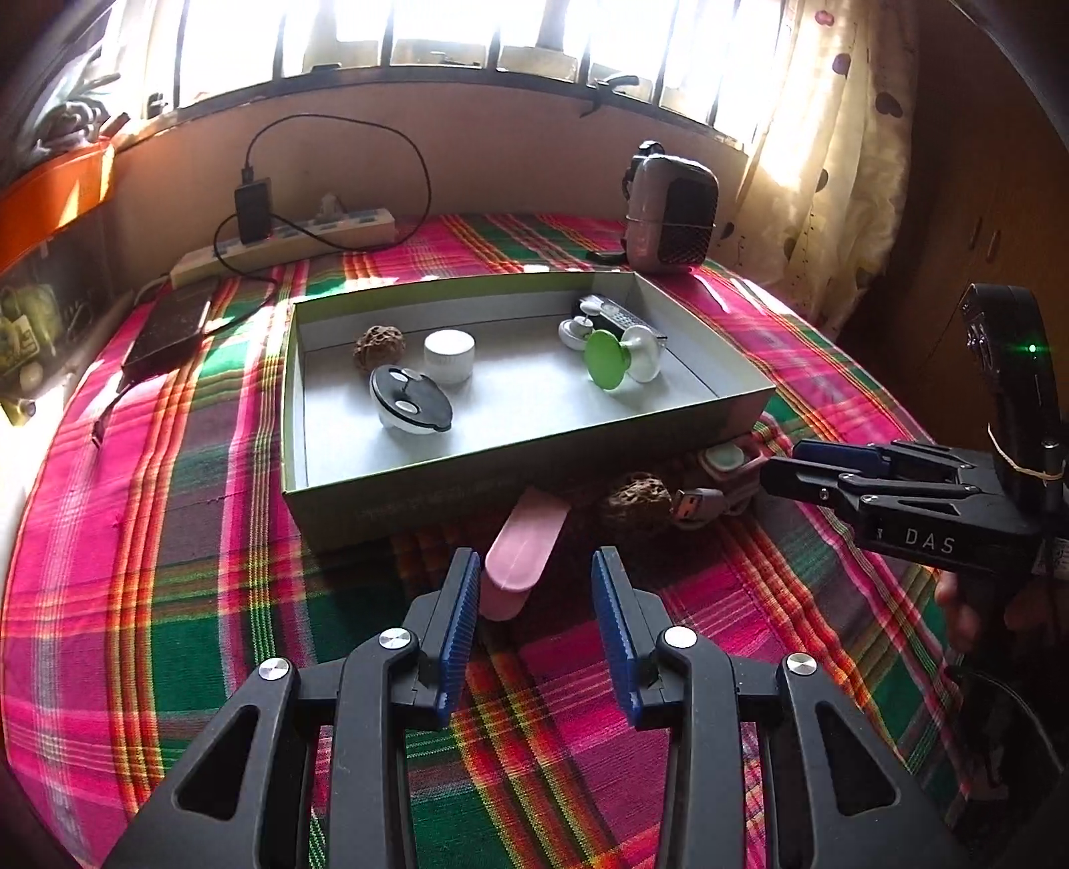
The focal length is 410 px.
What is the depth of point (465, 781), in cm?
9.3
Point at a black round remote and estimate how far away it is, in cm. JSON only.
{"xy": [411, 402], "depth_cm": 17.3}
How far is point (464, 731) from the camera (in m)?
0.10
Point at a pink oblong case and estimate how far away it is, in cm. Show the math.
Pixel: (525, 545)
Endpoints: (486, 619), (548, 494)
Span in pixels = √((548 - 486)² + (619 - 494)²) = 140 px
True span ≈ 4.7 cm
Depth = focal length × true span / span in pixels = 410 × 4.7 / 140 = 13.8 cm
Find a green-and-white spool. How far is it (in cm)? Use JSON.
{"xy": [619, 358], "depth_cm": 20.9}
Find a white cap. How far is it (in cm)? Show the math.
Pixel: (449, 355)
Endpoints: (423, 358), (474, 358)
Span in pixels = 474 - 423 = 51 px
True span ≈ 2.7 cm
Depth = focal length × true span / span in pixels = 410 × 2.7 / 51 = 21.7 cm
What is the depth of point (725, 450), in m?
0.18
